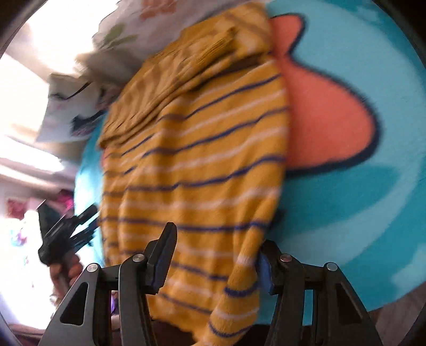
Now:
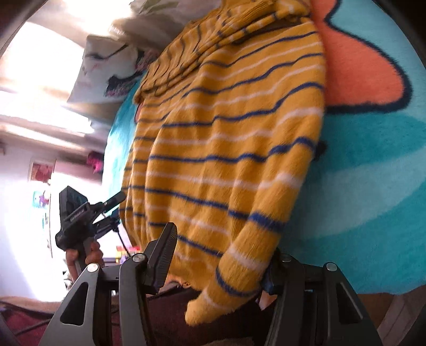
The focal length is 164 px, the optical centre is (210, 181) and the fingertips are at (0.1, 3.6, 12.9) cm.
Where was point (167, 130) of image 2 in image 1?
[133, 193]
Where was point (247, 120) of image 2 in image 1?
[209, 188]
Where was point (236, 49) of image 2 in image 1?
[193, 96]
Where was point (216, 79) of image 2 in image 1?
[174, 137]
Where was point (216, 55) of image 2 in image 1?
[173, 108]
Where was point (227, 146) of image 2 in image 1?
[191, 213]
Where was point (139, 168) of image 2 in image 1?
[112, 225]
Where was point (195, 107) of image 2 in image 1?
[156, 170]
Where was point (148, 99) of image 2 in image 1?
[112, 147]
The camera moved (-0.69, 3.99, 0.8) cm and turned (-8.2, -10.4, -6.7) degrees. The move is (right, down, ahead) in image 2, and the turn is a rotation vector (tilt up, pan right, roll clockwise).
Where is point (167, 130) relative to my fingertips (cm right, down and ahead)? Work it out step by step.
In image 1: (133, 193)
Lens distortion: too large to triangulate
Depth by eye ~ 17.6 cm
Right of the camera ~ -4.8 cm
Down from the camera ~ -5.8 cm
Offset = (right, down, depth) - fingertips = (-4.8, -5.8, 17.6) - (0.1, 3.6, 12.9) = (-4.9, -9.4, 4.7) cm
If I closed now, would that point be between the fingertips? no
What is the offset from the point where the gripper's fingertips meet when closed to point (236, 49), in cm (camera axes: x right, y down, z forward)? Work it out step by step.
In image 1: (193, 96)
Lens distortion: too large to triangulate
Depth by eye ~ 15.3 cm
Right of the camera ~ 3.2 cm
Down from the camera ~ -16.4 cm
Offset = (right, down, depth) - fingertips = (3.2, -16.4, 15.3) - (0.1, 3.6, 12.9) = (3.1, -20.0, 2.4) cm
If I closed now, would that point be between the fingertips? no
